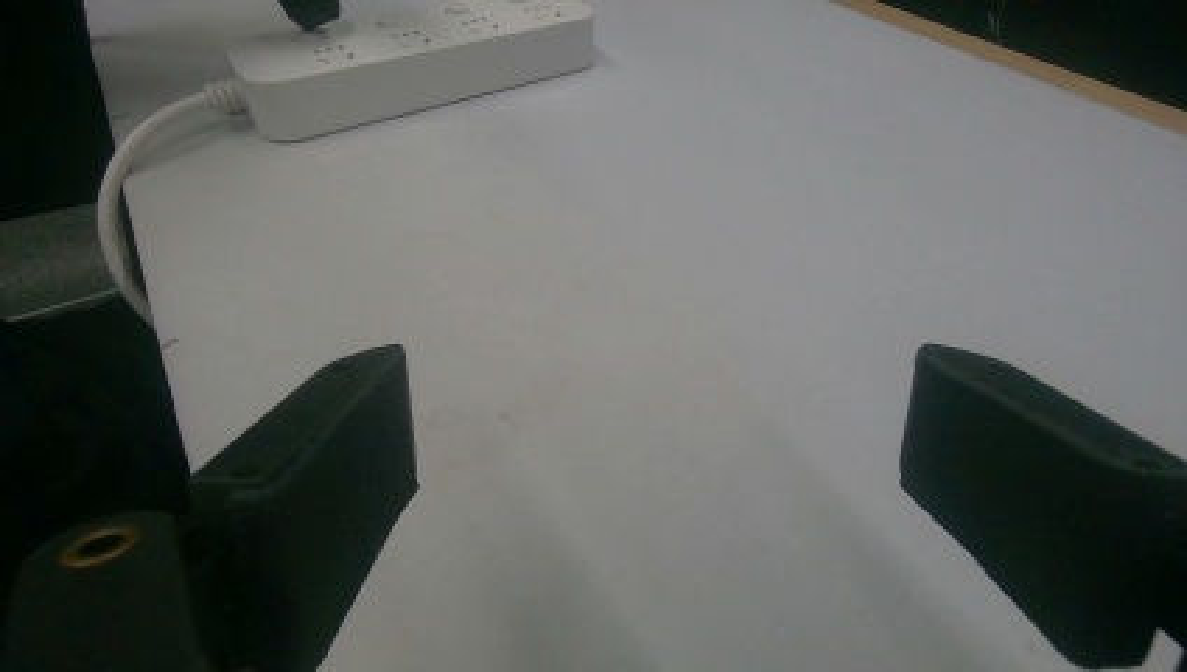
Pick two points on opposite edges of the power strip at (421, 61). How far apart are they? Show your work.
Real size ≈ 19.3 cm
Opposite edges: (245, 93), (592, 31)
Size in pixels = √((592 - 245)² + (93 - 31)²) = 352 px
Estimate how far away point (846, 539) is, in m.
0.163
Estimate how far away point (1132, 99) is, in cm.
36.1
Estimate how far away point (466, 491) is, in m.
0.170
